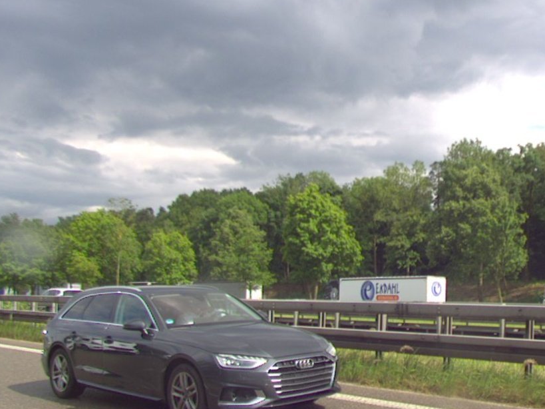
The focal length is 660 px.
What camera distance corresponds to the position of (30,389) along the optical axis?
1029 centimetres

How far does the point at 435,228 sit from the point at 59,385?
6121 centimetres

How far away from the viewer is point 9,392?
9.90 m

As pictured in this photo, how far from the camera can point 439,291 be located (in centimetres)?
6186

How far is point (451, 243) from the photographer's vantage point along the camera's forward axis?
62690 mm

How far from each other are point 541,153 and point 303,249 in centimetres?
3840

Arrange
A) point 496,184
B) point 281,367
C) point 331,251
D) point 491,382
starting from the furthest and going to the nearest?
point 496,184 > point 331,251 > point 491,382 > point 281,367

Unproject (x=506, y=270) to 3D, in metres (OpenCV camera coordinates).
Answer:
(14.21, 3.82, 38.61)

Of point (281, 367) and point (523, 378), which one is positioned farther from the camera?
point (523, 378)

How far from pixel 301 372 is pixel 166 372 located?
4.65ft

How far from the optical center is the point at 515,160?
2971 inches

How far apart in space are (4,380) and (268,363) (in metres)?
6.30

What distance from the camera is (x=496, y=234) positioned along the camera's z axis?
125ft

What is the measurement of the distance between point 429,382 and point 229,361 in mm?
3059

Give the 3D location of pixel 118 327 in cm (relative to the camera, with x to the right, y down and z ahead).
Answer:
(-171, 137, 787)

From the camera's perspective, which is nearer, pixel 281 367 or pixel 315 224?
pixel 281 367

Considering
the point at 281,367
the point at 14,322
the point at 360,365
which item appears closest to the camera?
the point at 281,367

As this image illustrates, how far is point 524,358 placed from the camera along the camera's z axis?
25.5 feet

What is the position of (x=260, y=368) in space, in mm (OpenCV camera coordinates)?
(-116, 1680, 6999)

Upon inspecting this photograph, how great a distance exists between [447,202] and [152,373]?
62758 mm

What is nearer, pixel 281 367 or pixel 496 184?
pixel 281 367

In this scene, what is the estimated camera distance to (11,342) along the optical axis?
62.8ft

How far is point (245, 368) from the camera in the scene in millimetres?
7044
